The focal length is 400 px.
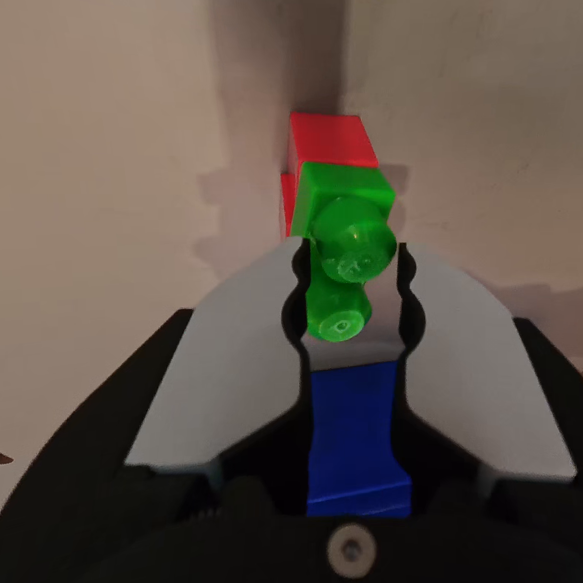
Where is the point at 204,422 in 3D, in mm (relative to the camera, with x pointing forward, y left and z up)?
(73, 13, -22)

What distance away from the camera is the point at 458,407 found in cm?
6.9

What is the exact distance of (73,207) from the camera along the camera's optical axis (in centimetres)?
20.6

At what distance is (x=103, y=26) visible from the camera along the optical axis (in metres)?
0.147

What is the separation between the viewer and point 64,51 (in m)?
0.153

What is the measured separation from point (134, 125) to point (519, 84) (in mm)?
168

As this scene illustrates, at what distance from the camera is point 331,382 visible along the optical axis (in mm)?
339

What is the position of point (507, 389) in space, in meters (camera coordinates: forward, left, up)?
(0.071, -0.041, -0.018)

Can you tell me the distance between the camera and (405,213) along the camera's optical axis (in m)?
0.219

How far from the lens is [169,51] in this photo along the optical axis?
0.153 meters

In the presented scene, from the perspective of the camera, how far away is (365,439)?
299 millimetres

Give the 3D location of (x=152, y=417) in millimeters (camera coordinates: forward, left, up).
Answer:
(75, 22, -21)

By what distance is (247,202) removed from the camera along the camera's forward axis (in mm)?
209

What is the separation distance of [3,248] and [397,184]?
0.198m
